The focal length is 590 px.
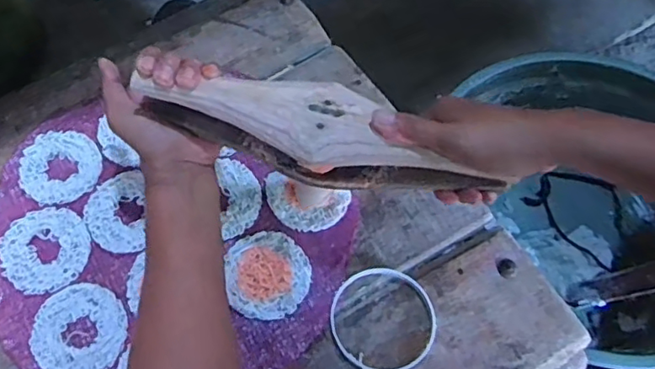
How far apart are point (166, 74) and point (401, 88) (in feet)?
2.030

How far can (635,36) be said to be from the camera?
3.551 feet

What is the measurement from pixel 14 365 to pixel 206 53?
0.361 meters

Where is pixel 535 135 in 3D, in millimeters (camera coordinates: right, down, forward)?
(139, -33, 407)

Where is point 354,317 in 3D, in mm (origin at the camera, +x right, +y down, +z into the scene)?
(23, 116, 527)

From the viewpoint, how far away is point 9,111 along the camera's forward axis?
0.602 meters

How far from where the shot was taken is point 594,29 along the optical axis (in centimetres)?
106.7

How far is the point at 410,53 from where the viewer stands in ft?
3.355

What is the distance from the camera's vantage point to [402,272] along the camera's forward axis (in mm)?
539

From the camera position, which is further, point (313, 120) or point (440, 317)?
point (440, 317)

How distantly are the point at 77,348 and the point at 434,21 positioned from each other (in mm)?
802

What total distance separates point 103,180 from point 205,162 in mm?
155

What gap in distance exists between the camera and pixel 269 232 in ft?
1.816

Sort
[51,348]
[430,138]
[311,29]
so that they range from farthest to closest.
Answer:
[311,29]
[51,348]
[430,138]

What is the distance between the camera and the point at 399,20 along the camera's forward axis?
1.043 metres

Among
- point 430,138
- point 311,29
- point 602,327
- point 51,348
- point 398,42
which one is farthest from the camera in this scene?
point 398,42

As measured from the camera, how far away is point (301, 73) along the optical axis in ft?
2.069

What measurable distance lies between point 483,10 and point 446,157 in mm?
733

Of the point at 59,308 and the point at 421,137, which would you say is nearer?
the point at 421,137

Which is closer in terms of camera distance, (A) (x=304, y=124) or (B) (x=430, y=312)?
(A) (x=304, y=124)

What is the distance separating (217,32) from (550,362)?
466 mm

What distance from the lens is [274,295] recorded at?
528 mm

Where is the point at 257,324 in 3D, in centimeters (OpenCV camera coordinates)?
(-6.2, 12.3, 51.8)
